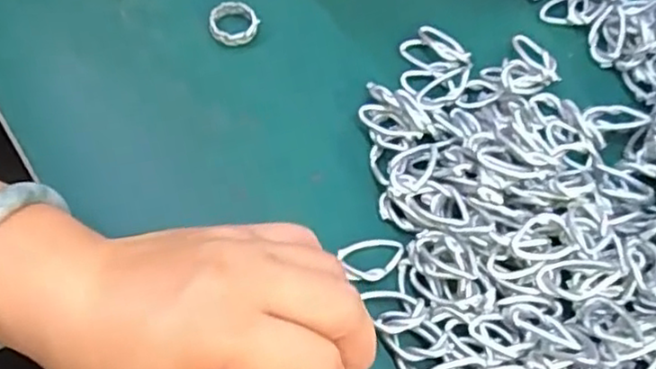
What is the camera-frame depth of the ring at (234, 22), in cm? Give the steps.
Edge pixels: (207, 24), (260, 24)
Actual size across the view ≈ 2.7 cm
Size in the image = 260 - 207 = 53 px
Focal length ≈ 660 px
Depth = focal length × actual size / size in the image = 660 × 2.7 / 53 = 33.6 cm
